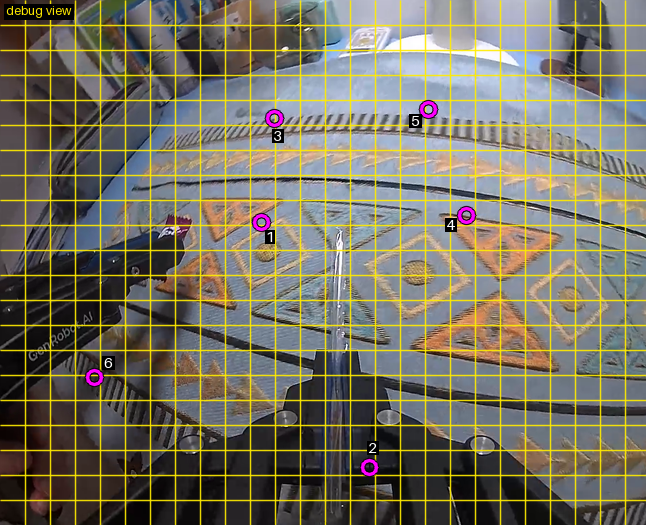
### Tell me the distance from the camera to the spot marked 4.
175 mm.

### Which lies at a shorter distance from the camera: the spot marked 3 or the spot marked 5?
The spot marked 5.

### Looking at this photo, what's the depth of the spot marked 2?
63 mm.

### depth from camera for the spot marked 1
216 mm.

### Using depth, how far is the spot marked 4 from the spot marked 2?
160 mm.

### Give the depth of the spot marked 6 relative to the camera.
196 mm.

